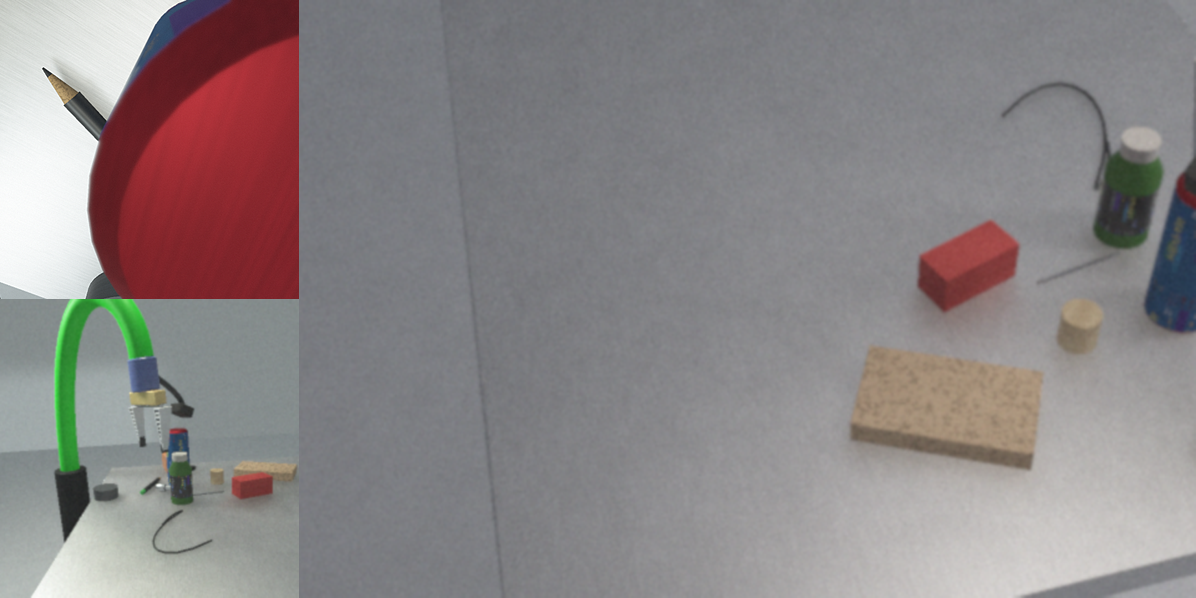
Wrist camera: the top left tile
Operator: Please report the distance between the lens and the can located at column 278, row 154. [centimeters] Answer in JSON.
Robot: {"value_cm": 2.8}
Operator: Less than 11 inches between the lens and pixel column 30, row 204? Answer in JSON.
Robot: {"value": true}
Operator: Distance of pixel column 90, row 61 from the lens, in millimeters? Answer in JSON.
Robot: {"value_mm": 158}
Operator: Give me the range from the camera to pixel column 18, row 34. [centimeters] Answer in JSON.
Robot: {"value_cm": 15.4}
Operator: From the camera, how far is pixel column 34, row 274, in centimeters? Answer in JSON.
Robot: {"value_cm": 22.0}
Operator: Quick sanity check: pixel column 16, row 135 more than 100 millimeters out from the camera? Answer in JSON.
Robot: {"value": true}
